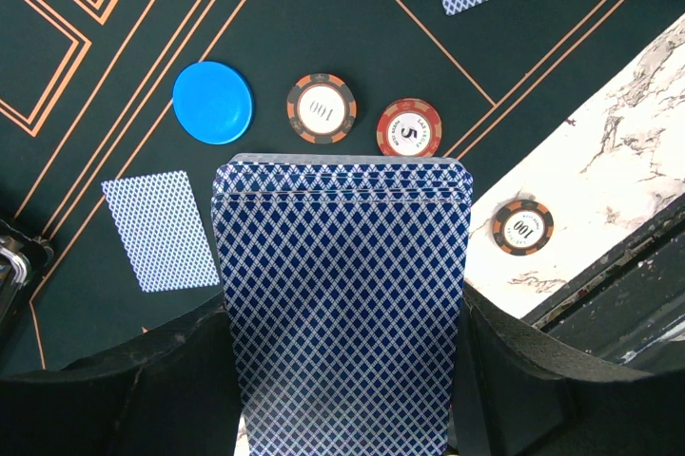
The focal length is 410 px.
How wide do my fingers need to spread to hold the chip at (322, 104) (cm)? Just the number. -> 4.0
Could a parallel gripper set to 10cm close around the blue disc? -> yep
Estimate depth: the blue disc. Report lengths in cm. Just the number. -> 25.4
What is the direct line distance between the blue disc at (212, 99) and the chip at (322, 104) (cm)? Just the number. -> 7.3
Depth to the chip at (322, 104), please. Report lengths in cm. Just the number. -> 23.6
